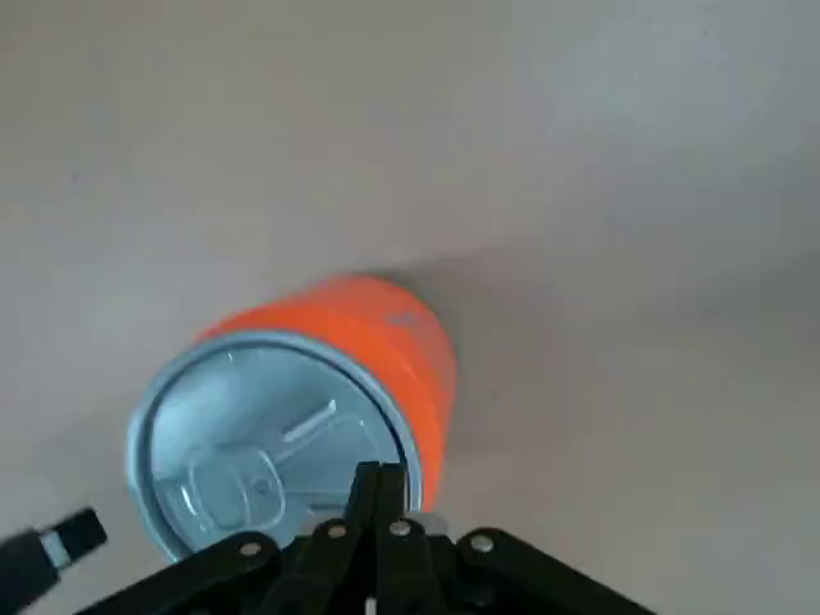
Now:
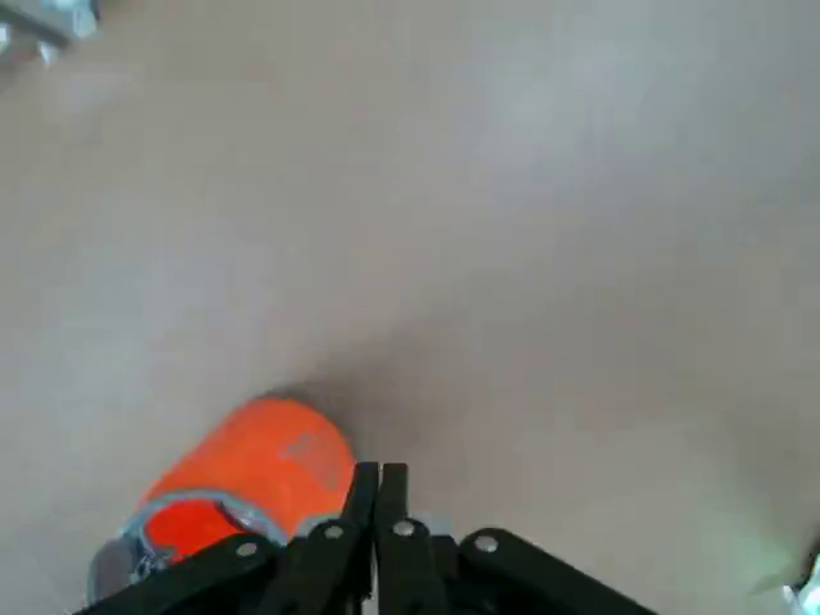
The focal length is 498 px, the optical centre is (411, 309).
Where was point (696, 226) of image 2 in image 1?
out of view
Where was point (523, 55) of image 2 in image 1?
out of view
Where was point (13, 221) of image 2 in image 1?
out of view
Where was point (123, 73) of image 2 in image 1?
out of view
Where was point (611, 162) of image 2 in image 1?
out of view
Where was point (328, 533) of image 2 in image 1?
on the gripper
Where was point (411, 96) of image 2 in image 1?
out of view
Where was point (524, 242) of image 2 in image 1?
[782, 39]
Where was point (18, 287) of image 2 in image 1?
[42, 65]
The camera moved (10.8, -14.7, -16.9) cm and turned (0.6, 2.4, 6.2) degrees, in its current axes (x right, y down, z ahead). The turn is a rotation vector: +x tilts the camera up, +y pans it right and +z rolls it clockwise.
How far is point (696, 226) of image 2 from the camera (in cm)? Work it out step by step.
In image 1: out of view, so can't triangulate
Estimated depth ≈ 52.7 cm
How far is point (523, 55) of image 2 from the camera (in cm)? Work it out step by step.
In image 1: out of view, so can't triangulate
Estimated depth ≈ 50.9 cm
